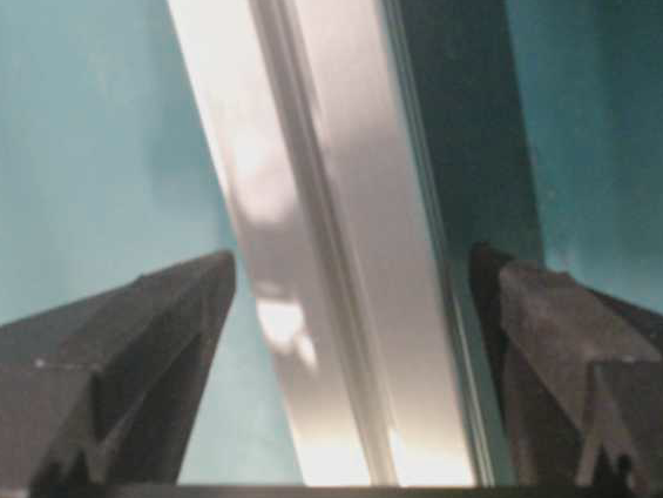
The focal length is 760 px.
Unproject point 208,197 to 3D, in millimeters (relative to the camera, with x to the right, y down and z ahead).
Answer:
(-28, -11, 171)

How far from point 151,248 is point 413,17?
0.079m

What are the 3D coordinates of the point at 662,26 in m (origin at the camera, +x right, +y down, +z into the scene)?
(0.063, -0.043, 0.146)

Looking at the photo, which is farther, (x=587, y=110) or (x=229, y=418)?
(x=229, y=418)

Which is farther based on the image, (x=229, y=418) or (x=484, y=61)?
(x=229, y=418)

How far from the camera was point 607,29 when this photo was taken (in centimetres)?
14.9

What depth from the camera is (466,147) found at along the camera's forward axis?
0.158 m

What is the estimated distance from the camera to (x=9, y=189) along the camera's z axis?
0.583 ft

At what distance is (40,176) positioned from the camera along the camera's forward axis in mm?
175

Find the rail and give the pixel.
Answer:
(320, 254)

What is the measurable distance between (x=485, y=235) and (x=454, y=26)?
4.5cm

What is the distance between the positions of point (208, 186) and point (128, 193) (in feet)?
0.063

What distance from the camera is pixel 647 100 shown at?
152 millimetres

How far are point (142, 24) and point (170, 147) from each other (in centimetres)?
2.7

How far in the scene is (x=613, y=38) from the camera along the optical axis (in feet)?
0.489

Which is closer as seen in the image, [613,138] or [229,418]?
[613,138]

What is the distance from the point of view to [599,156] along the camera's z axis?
15.7 cm

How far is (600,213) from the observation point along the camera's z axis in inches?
6.34
